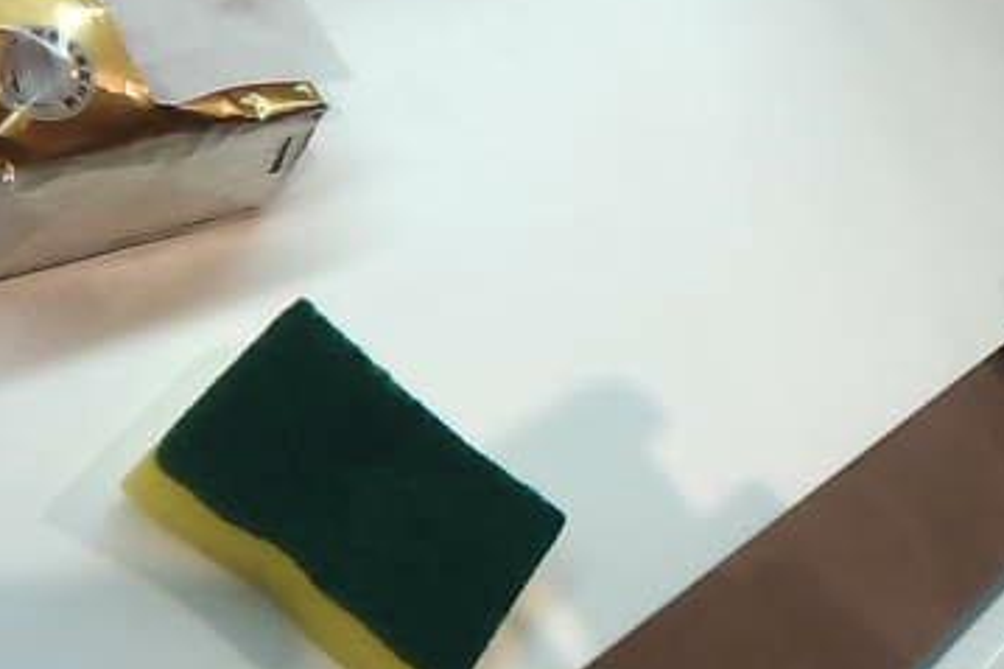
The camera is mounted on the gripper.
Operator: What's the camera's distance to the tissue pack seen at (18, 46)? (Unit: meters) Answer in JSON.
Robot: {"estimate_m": 0.305}
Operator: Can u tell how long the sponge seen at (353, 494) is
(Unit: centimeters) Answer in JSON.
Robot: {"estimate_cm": 10.0}
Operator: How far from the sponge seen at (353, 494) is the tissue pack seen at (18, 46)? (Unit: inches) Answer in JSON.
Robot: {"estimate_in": 5.3}
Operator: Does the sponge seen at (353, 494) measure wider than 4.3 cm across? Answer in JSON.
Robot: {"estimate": true}
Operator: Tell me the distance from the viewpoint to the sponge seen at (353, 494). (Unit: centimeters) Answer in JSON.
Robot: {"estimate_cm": 35.0}
